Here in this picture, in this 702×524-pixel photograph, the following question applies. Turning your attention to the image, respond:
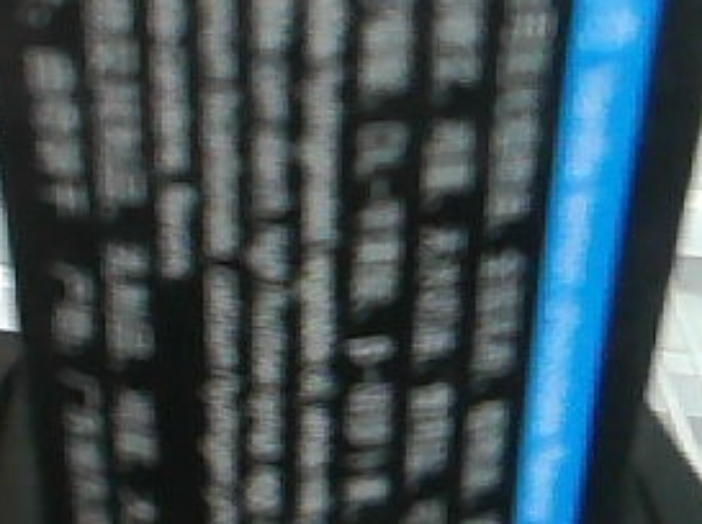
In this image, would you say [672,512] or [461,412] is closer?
[461,412]

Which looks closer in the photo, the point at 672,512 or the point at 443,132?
the point at 443,132

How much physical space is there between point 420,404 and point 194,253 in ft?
0.044

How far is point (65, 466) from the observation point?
65 mm

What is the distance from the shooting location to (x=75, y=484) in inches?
2.57

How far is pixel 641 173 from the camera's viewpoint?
60mm

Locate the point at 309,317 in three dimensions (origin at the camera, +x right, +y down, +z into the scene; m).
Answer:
(-0.002, 0.003, 0.060)

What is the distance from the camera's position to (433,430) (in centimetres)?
6.3

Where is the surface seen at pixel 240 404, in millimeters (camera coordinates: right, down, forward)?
(-5, 7, 62)

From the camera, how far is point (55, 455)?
6.5 cm

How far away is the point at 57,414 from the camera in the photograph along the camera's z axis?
0.208ft

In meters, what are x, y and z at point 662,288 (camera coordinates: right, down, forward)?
(0.016, 0.001, 0.065)

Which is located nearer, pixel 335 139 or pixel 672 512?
pixel 335 139

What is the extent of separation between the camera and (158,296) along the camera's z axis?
6.0 centimetres

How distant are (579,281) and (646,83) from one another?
10 mm

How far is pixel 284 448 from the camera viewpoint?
6.3cm

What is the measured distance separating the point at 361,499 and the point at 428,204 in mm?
16

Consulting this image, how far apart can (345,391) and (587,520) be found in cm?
1.6

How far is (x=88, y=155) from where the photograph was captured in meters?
0.057

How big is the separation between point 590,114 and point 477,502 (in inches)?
0.81
